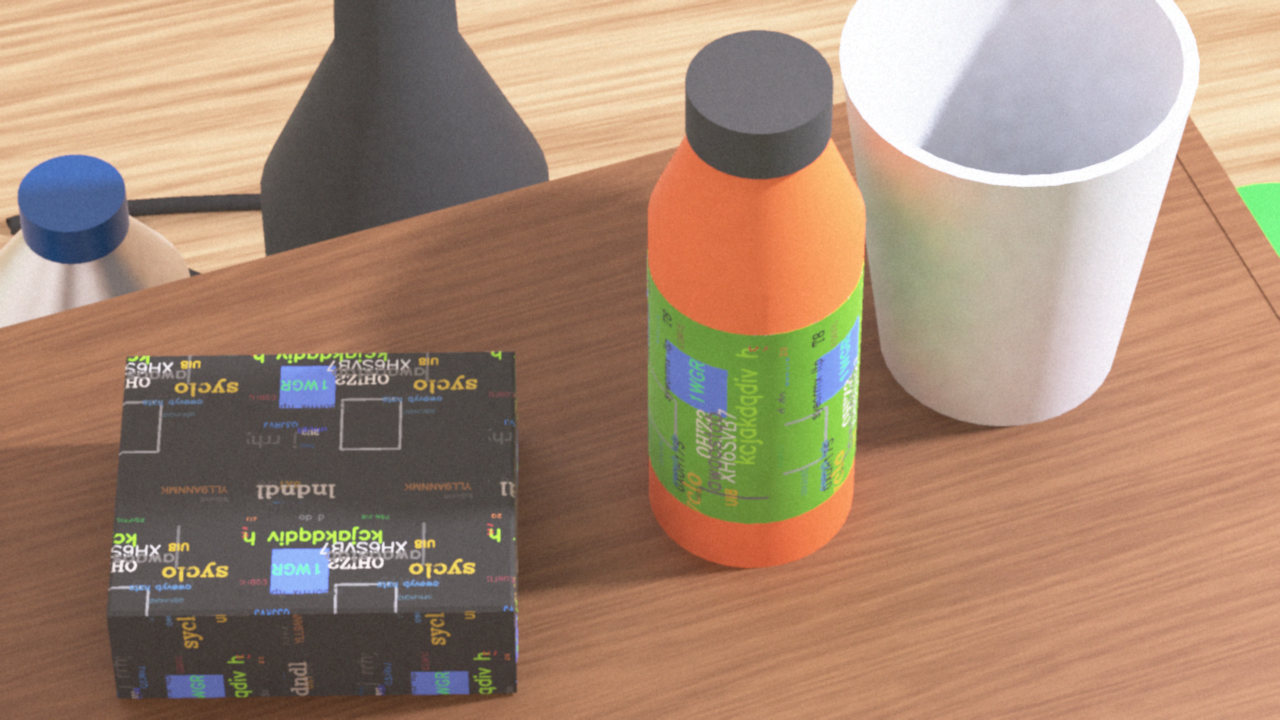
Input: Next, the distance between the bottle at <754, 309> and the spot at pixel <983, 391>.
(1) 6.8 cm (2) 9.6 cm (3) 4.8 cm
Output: (2) 9.6 cm
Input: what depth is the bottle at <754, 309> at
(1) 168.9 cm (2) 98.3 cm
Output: (2) 98.3 cm
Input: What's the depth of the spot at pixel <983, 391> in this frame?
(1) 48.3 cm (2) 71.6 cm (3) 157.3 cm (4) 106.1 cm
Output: (4) 106.1 cm
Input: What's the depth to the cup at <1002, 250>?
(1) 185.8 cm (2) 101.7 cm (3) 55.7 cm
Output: (2) 101.7 cm
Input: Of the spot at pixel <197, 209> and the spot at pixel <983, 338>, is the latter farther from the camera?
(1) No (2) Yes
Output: (1) No
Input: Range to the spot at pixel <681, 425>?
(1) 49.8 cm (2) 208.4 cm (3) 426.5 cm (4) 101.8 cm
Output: (4) 101.8 cm
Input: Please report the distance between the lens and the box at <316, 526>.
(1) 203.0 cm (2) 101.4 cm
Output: (2) 101.4 cm
